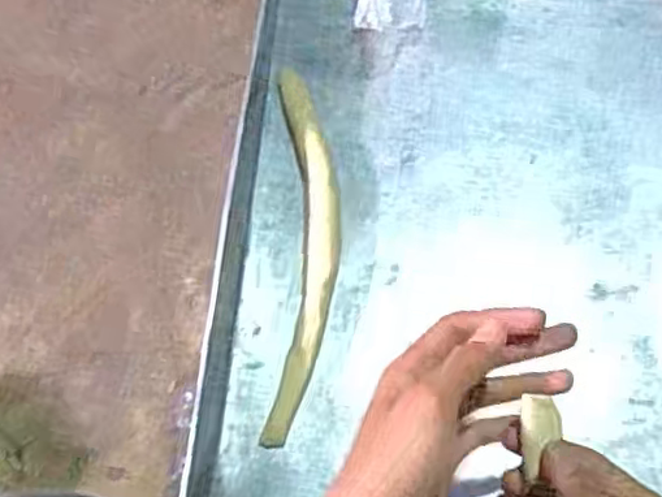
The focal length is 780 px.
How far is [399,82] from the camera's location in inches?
26.42

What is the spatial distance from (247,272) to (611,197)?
0.983 feet

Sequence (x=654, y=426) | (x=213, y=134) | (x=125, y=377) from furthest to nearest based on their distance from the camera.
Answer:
(x=213, y=134)
(x=125, y=377)
(x=654, y=426)

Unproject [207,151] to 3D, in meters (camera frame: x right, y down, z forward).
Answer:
(-0.100, -0.081, 0.665)

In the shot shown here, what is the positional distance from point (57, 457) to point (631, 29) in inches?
22.72

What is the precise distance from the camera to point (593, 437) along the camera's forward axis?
1.818 feet

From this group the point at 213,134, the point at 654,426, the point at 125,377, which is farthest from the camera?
the point at 213,134

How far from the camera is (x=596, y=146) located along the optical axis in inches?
24.96

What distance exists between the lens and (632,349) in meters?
0.572

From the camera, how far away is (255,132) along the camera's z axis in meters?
0.655

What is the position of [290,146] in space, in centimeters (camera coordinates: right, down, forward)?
(-3.1, -8.4, 64.8)

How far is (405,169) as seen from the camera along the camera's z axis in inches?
25.22

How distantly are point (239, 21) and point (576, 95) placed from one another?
314mm

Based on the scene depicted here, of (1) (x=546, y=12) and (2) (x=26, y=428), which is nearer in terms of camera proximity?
(2) (x=26, y=428)

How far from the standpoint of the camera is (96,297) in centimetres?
63.4

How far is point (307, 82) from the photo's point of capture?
66.9 cm

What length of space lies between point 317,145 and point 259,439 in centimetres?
23.3

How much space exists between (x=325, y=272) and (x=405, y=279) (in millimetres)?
62

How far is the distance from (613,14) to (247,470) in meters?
0.490

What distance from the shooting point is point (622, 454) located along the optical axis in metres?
0.543

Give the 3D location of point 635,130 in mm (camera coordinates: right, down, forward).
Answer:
(259, -100, 636)

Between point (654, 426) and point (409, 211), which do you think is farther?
point (409, 211)

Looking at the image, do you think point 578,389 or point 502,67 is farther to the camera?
point 502,67
